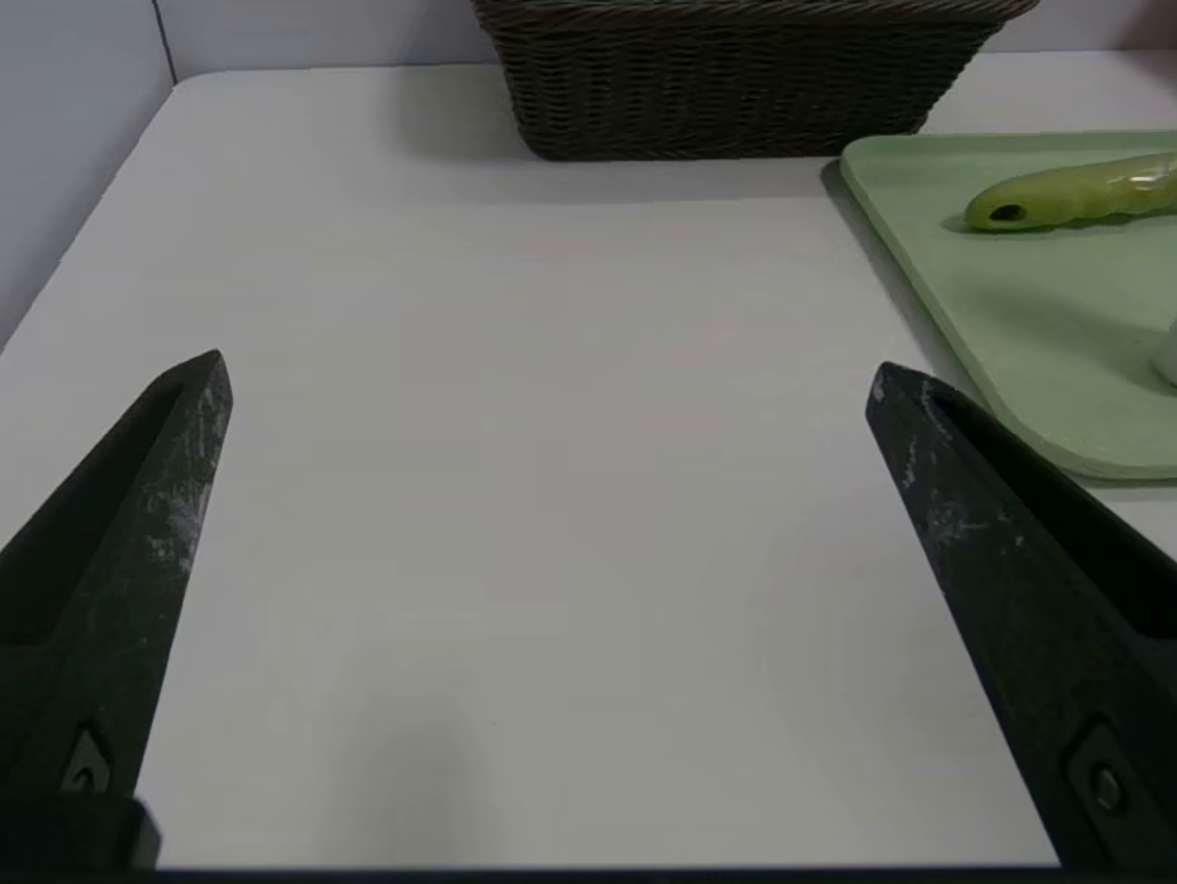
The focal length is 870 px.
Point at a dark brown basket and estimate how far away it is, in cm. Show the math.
Position in the image: (705, 36)
Edges: (492, 38), (985, 38)
Size in pixels = 985 - 492 = 493 px
True size ≈ 25.4 cm
Depth = focal length · true size / size in pixels = 870 · 25.4 / 493 = 44.8 cm
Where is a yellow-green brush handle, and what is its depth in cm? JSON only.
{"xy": [1141, 184], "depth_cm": 42.5}
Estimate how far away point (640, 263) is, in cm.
43.2
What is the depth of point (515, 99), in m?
0.491
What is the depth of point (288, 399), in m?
0.364
